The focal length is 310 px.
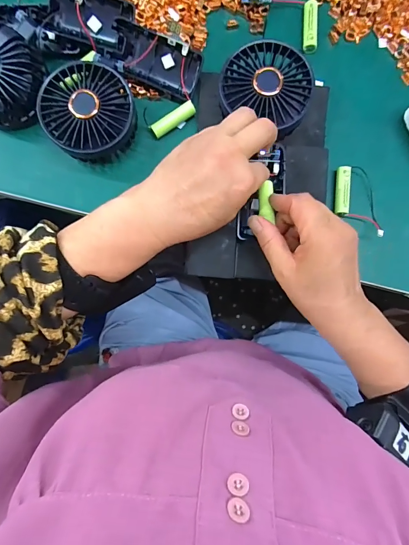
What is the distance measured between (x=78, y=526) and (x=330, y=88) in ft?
1.40

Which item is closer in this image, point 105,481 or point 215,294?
point 105,481

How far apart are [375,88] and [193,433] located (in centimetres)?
39.1

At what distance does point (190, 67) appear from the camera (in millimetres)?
325

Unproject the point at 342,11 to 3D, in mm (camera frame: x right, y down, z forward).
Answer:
(151, -287, 342)

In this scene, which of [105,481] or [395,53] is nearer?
[105,481]

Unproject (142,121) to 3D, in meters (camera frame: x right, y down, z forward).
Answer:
(-0.065, -0.157, 0.327)

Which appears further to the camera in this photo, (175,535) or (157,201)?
(157,201)

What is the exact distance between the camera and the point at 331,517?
172 millimetres

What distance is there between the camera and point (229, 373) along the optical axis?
278 millimetres

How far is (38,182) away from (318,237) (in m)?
0.28

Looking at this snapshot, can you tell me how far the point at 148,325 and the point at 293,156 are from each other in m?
0.33

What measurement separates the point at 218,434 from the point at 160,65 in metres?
0.34

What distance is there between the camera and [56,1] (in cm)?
30.3

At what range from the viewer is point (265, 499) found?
179mm

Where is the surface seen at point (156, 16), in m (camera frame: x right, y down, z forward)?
(-0.051, -0.271, 0.332)

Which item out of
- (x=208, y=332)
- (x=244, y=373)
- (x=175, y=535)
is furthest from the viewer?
(x=208, y=332)

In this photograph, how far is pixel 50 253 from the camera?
0.23 metres

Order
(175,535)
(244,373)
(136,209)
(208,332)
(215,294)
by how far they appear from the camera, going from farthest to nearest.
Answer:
1. (215,294)
2. (208,332)
3. (244,373)
4. (136,209)
5. (175,535)

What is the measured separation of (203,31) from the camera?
335 mm

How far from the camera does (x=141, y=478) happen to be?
17.1cm

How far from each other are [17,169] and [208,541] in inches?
13.93

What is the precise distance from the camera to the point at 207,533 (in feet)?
0.52
